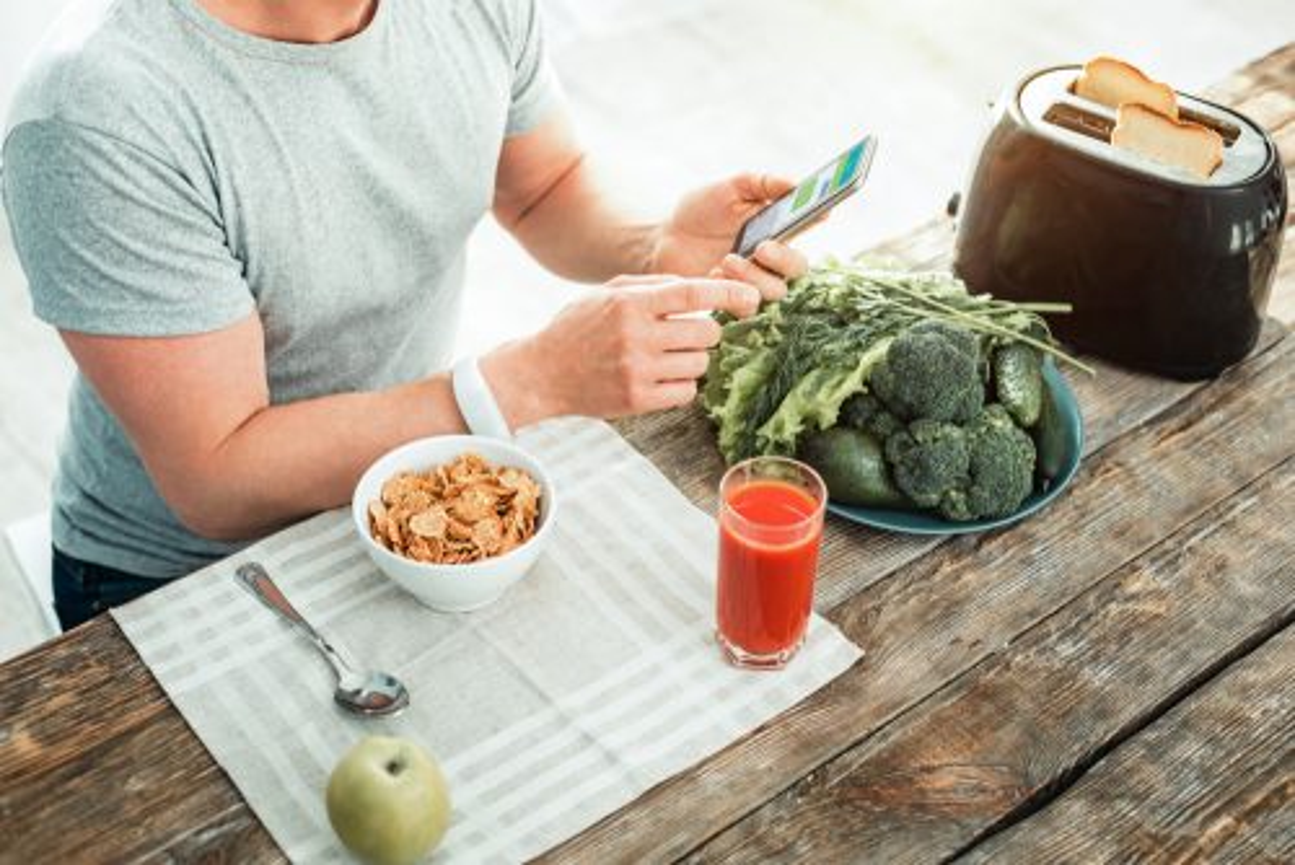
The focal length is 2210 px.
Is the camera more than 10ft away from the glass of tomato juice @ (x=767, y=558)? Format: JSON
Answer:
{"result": false}
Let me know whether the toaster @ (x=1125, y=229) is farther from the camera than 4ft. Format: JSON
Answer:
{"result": true}
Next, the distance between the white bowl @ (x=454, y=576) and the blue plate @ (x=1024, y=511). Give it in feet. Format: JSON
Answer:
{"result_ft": 1.3}
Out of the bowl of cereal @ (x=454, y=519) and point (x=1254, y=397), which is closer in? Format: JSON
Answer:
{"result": "bowl of cereal @ (x=454, y=519)"}
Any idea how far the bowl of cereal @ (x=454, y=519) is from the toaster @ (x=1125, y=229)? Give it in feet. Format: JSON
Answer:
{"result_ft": 1.8}
